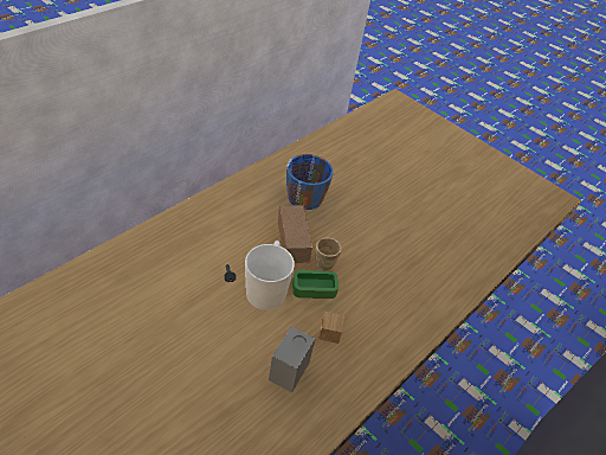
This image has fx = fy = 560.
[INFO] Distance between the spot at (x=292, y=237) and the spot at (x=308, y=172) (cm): 21
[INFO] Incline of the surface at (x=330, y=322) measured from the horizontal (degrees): 1
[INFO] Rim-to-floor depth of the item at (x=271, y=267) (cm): 9
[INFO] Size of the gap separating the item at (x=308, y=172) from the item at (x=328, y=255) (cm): 12
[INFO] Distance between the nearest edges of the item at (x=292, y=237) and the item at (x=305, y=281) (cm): 4
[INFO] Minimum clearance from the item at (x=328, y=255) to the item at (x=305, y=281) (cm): 2
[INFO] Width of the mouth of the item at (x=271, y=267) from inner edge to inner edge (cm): 8
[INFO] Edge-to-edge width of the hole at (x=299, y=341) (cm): 2
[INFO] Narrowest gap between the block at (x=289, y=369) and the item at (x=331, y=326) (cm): 5
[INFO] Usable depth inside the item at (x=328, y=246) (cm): 5
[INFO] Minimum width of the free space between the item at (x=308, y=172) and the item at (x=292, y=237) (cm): 3
